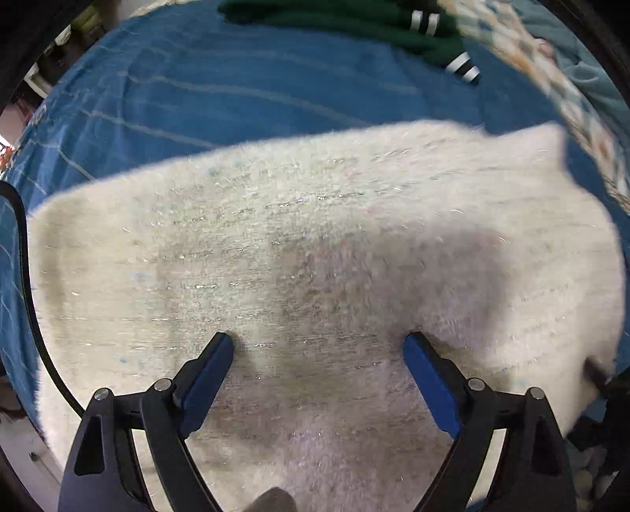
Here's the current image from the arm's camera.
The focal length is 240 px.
* **the spot at pixel (257, 292) camera range:** 0.107 m
* **range to the spot at pixel (238, 262):** 0.107 m
* **3D dist the spot at pixel (245, 215) to the spot at pixel (257, 292):** 0.036 m
* **distance camera to the spot at pixel (243, 260):** 0.107 m
* **the spot at pixel (176, 363) distance from lens:** 0.104 m
